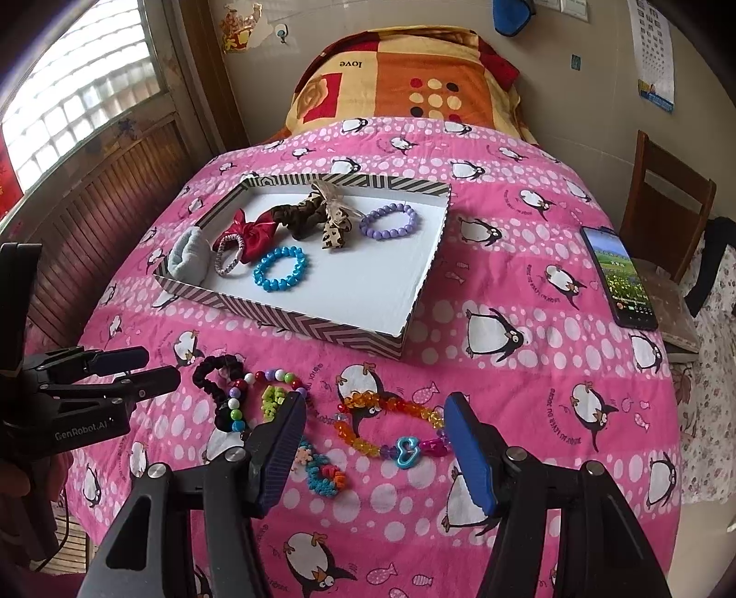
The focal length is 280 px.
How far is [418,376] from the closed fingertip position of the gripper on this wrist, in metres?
0.09

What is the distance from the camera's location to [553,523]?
13.4 centimetres

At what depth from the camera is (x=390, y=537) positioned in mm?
149

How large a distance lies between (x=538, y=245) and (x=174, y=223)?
58.7 centimetres

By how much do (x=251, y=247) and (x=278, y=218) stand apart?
1.88 inches

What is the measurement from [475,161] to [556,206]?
14.7cm

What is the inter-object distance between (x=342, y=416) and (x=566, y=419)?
0.18 m

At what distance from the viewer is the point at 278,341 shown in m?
0.24

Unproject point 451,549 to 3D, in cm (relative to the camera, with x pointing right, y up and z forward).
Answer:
(5.3, -14.6, 13.9)

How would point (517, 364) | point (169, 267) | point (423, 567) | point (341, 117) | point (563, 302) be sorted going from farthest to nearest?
point (341, 117)
point (169, 267)
point (563, 302)
point (517, 364)
point (423, 567)

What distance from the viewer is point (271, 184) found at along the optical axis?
1.271 ft

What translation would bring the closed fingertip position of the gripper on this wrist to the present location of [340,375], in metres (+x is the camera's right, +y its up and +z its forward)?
(-0.025, -0.002, 0.093)

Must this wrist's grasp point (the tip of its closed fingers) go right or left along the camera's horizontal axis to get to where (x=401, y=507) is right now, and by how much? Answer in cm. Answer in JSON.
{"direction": "right", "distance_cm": 2.0}

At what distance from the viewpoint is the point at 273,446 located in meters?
0.08

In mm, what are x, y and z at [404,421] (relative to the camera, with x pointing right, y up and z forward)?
(24, -68, 196)

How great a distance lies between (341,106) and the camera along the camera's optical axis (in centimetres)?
46.8

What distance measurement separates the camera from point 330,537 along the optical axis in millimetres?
151

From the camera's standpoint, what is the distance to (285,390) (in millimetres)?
214

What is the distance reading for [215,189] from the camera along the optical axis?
1.487ft

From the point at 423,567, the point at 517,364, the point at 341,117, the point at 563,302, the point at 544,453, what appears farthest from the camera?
the point at 341,117

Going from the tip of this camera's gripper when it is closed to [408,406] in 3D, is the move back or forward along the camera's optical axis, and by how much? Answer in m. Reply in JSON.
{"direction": "forward", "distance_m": 0.069}

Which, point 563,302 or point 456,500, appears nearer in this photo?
point 456,500

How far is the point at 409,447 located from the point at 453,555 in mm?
87

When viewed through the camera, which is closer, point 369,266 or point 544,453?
point 544,453

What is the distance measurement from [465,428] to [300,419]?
0.06 metres

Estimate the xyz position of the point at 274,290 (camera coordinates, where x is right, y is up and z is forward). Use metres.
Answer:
(-0.099, 0.038, 0.280)
